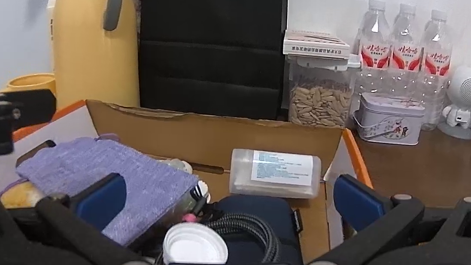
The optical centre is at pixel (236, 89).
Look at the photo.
Prompt: Give the position of the white label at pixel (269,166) in the camera frame (x right, y down, z forward), in mm.
Response: 34, 59, 285

